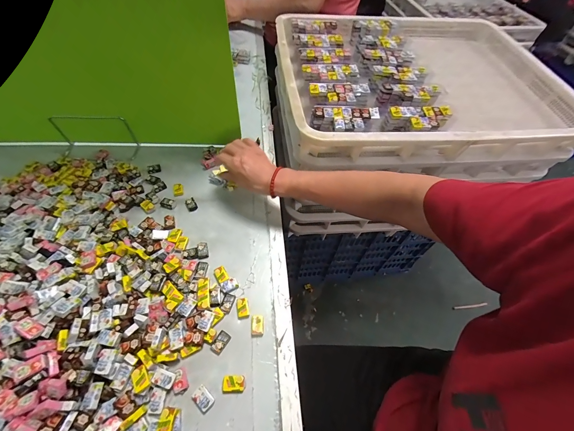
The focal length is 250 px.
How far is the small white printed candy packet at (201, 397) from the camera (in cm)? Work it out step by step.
Edges: (195, 390), (210, 408)
True size ≈ 3.0 cm
Apparent size = √((210 − 195)² + (408 − 390)²) = 23 px
Depth = focal length × true size ÷ apparent size = 250 × 3.0 ÷ 23 = 32.6 cm
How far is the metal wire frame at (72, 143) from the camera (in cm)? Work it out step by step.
Edges: (48, 118), (140, 147)
True size ≈ 20.5 cm
Apparent size = √((140 − 48)² + (147 − 118)²) = 96 px
Depth = focal length × true size ÷ apparent size = 250 × 20.5 ÷ 96 = 53.4 cm
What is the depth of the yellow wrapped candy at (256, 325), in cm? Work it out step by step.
Edges: (257, 315), (257, 336)
True size ≈ 3.1 cm
Apparent size = 336 − 315 = 21 px
Depth = focal length × true size ÷ apparent size = 250 × 3.1 ÷ 21 = 36.9 cm
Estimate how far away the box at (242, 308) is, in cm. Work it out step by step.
Edges: (241, 297), (244, 318)
True size ≈ 3.2 cm
Apparent size = √((244 − 241)² + (318 − 297)²) = 21 px
Depth = focal length × true size ÷ apparent size = 250 × 3.2 ÷ 21 = 38.1 cm
